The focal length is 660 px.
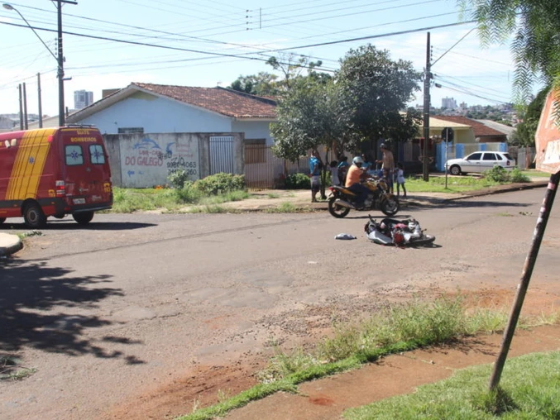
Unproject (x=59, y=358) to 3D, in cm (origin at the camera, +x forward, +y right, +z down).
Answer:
(625, -209, 141)

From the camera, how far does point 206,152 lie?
2844 cm

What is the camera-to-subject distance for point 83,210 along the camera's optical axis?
56.2ft

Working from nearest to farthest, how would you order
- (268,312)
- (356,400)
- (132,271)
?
(356,400)
(268,312)
(132,271)

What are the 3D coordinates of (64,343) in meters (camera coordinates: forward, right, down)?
(6.70, -2.20, 1.36)

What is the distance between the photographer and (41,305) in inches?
326

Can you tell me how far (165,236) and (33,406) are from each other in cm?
982

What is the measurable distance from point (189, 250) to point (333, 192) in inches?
250

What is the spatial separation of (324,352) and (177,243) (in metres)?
8.01

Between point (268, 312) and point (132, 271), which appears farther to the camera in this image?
point (132, 271)

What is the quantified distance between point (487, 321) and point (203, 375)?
3.06 m

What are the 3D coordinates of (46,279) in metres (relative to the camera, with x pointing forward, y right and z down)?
(9.97, -3.54, 1.06)

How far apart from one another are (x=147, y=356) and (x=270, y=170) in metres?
23.5

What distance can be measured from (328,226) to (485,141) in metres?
47.6

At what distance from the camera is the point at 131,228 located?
16.4 m

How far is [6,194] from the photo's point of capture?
17.6 m

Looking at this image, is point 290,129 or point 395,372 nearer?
point 395,372

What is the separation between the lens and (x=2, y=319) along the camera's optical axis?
7620mm

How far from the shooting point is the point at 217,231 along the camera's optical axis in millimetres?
15466

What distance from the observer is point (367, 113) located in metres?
22.8

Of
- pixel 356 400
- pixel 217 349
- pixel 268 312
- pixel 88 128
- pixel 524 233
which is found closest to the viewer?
pixel 356 400

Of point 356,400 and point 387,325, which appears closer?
point 356,400

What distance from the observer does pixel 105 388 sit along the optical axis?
17.8 ft
